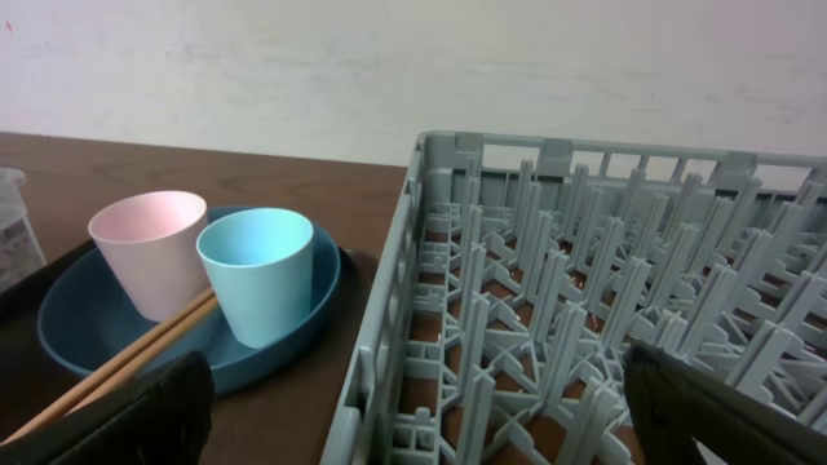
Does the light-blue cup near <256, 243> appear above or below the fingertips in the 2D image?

In the 2D image, the light-blue cup near <256, 243> is above the fingertips.

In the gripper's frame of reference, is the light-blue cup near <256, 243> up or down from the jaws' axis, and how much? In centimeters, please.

For the arm to point straight at the light-blue cup near <256, 243>, its up/down shift in the end effector's frame is 6.8 centimeters down.

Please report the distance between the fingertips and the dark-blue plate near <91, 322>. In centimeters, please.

Something like 31.4 centimeters.

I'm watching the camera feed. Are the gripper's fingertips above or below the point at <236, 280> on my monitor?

In the frame, the gripper's fingertips are below the point at <236, 280>.

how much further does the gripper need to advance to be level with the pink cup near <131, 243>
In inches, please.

6.8 inches or so.

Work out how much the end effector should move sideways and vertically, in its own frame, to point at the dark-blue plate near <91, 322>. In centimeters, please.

The sideways and vertical offset from the gripper's axis to the dark-blue plate near <91, 322> is 23.4 centimeters left and 11.6 centimeters down.

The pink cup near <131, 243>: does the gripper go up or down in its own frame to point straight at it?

For pointing at the pink cup near <131, 243>, the required vertical shift in the gripper's own frame is down.

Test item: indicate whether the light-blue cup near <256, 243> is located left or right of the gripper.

Left.

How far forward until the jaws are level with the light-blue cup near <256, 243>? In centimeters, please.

The light-blue cup near <256, 243>: 20.9 centimeters.

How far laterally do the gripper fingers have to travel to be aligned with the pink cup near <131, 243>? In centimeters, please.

Roughly 18.4 centimeters left for the pink cup near <131, 243>.

